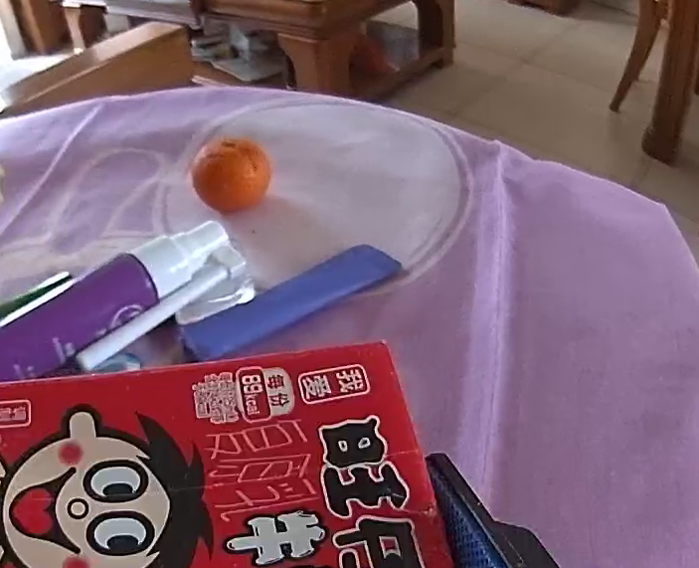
The camera's distance to point <253, 33> is greater than its distance to point <364, 362> by 1744 mm.
Measured in 3D, the distance from point <94, 503> to point <364, 362> is 56 mm.
The camera's distance to point <184, 427> comes out to 102 mm.
Between point <429, 20> and point <498, 458>, the more distant from the lens is point <429, 20>.
Point <94, 503> sits 89 mm from the camera.
